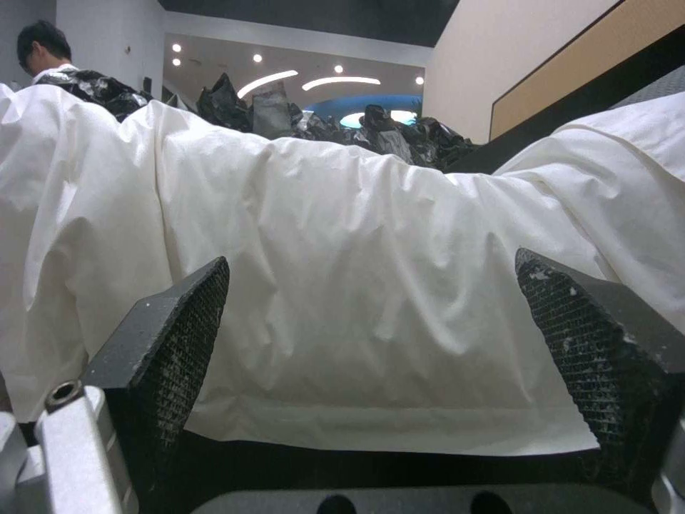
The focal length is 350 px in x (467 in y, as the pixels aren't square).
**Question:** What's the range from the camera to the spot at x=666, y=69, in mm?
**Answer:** 409 mm

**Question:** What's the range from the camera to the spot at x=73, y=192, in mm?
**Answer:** 304 mm

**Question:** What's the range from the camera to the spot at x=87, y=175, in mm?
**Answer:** 306 mm

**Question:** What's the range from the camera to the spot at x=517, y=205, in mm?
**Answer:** 352 mm

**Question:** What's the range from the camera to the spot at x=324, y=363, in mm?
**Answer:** 330 mm

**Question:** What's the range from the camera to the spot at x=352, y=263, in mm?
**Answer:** 335 mm

